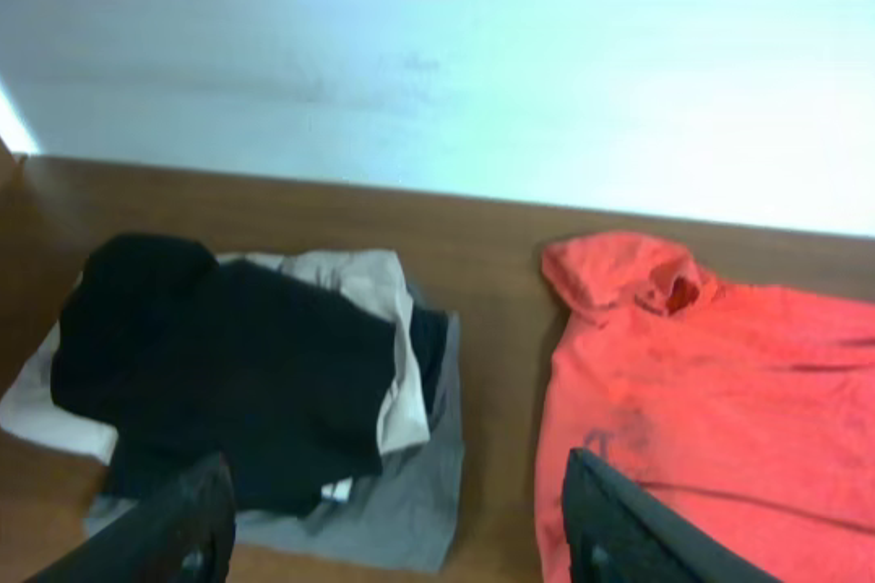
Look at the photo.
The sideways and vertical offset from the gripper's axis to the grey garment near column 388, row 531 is 0.4 inches to the left and 9.9 inches down.
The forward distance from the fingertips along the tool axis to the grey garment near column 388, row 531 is 7.7 inches.
